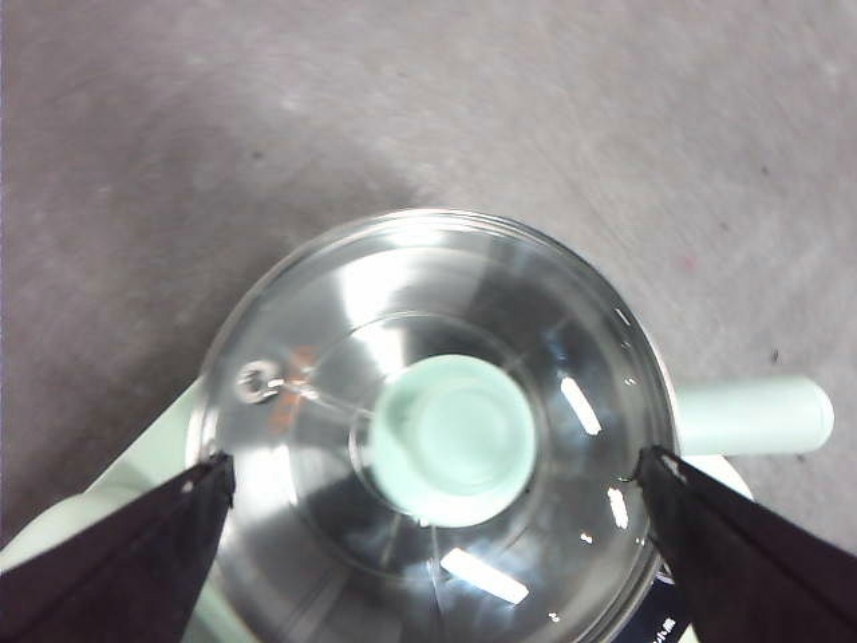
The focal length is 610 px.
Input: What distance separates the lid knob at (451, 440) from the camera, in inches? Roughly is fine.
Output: 6
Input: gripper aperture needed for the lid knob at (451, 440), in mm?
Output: 48
